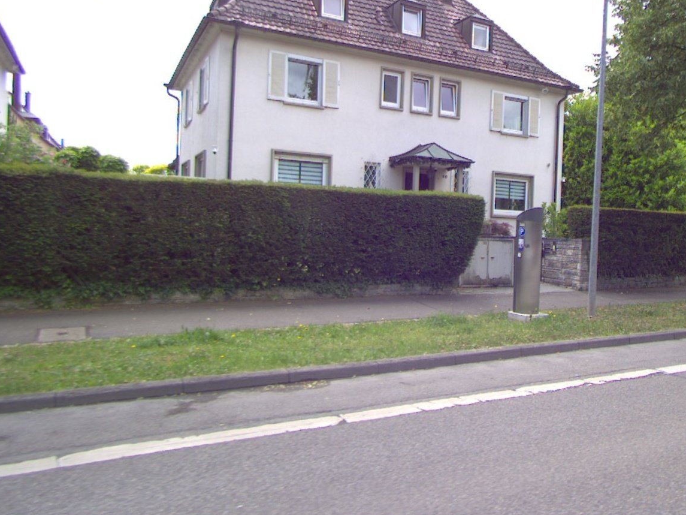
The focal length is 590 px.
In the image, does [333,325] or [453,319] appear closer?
[333,325]

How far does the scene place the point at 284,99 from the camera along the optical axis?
1794 centimetres

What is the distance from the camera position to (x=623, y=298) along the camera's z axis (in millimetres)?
11835

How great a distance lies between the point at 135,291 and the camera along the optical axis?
10164 mm

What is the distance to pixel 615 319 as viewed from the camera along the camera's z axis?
8578mm

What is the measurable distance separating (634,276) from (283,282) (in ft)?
30.0

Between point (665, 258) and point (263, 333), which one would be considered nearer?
point (263, 333)

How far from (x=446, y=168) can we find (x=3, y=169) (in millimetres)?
13981

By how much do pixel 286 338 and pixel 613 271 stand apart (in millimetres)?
9958

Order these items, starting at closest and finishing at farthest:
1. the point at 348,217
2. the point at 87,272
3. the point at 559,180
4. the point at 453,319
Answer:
the point at 453,319 → the point at 87,272 → the point at 348,217 → the point at 559,180

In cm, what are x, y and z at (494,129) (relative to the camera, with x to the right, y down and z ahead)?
(548, -445, 2067)

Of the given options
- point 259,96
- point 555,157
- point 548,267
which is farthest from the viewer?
point 555,157

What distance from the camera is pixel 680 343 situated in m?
7.79

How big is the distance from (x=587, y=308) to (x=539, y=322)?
1767 millimetres

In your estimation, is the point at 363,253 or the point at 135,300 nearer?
the point at 135,300

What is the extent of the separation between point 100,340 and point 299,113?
11.8 metres

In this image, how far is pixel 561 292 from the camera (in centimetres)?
1254

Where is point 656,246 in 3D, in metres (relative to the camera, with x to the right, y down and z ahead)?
(8.04, -0.25, 14.23)

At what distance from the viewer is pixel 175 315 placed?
30.6ft

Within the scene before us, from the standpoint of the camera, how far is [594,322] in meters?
8.82

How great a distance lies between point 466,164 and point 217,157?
27.8 feet

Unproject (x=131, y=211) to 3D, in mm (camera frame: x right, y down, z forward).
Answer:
(-3265, -691, 9764)

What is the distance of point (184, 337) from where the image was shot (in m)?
7.73
